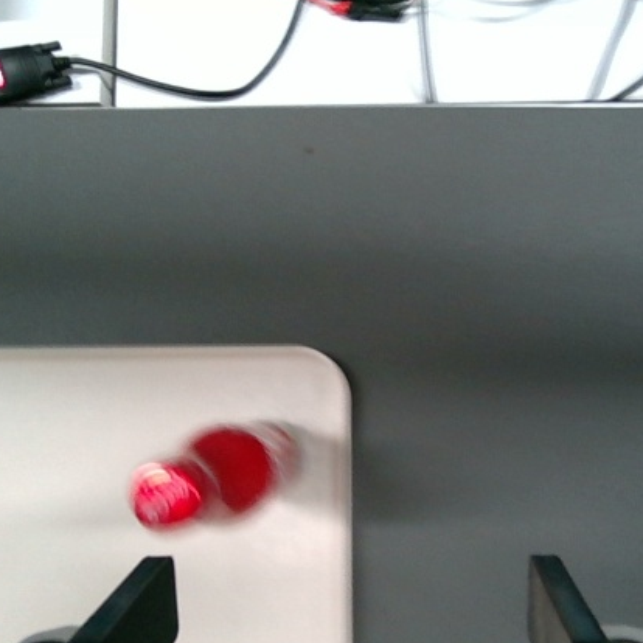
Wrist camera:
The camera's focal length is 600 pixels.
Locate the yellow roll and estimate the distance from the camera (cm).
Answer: I don't see a yellow roll.
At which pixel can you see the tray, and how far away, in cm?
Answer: <34, 457>, 41.5 centimeters
